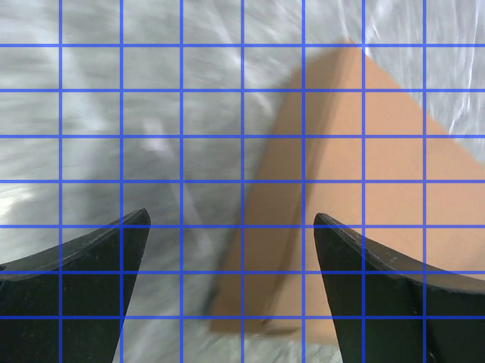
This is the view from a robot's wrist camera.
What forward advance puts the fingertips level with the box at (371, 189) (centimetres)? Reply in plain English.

Approximately 4 centimeters.

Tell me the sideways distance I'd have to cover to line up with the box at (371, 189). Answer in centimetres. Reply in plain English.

About 9 centimeters right.

